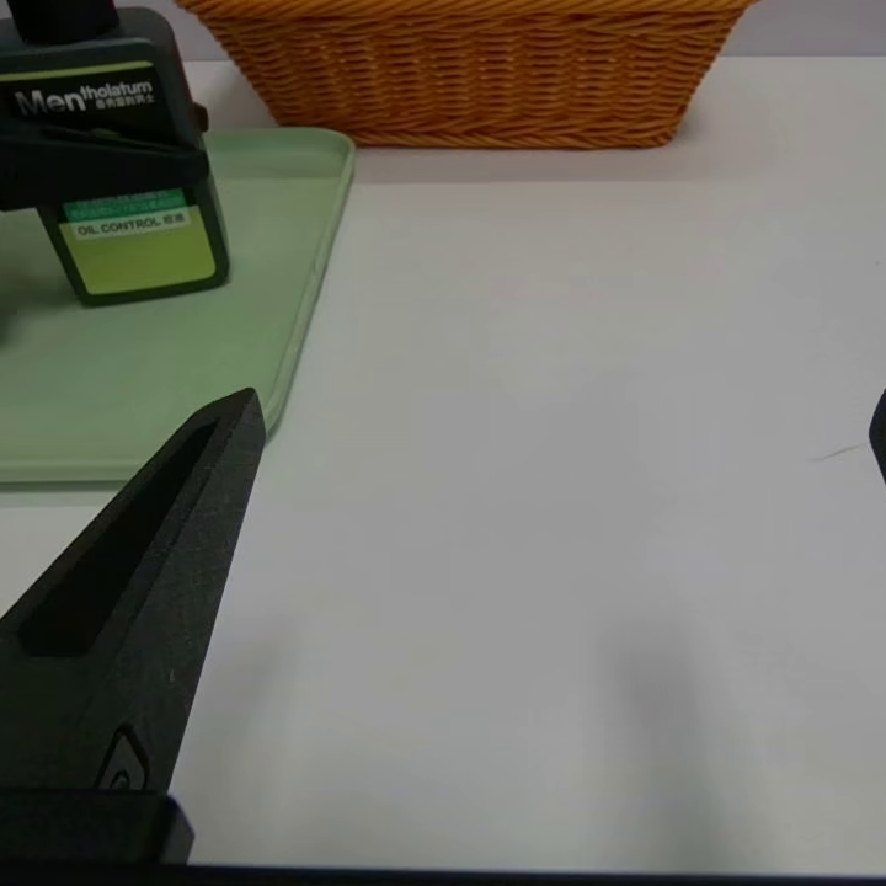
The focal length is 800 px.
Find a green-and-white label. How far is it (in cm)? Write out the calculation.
Location: (137, 213)
Edges: (69, 223), (187, 207)
Span in pixels = sqrt((187 - 69)^2 + (223 - 207)^2) = 119 px
Actual span ≈ 4.5 cm
Distance from the camera = focal length * actual span / span in pixels = 800 * 4.5 / 119 = 30.3 cm
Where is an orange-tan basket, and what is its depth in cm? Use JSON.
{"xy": [399, 71], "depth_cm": 40.6}
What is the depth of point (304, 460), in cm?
26.7
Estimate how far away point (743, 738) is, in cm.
19.3
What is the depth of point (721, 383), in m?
0.294
